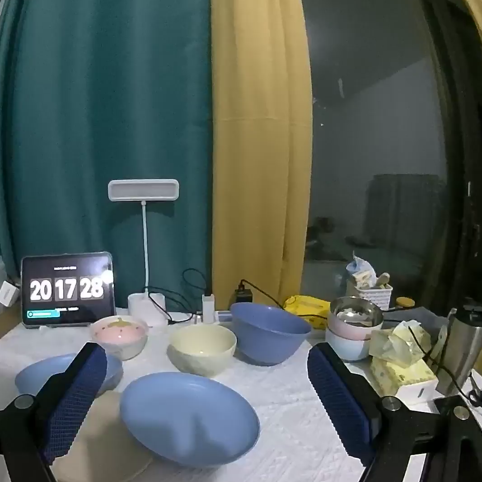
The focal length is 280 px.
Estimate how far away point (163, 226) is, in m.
0.657
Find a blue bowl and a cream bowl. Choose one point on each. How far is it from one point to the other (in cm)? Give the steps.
Blue bowl: at (271, 333), depth ≈ 44.2 cm
Cream bowl: at (188, 341), depth ≈ 52.9 cm
Gap in the image plane ≈ 14.7 cm
Depth gap = 52.9 - 44.2 = 8.7 cm
Straight-line distance = √(gap in the image plane² + depth gap²) = √(14.7² + 8.7²) = 17.1 cm
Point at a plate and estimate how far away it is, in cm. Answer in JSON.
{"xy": [190, 421], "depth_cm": 35.1}
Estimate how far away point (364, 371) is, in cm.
44.7
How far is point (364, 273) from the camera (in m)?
0.575
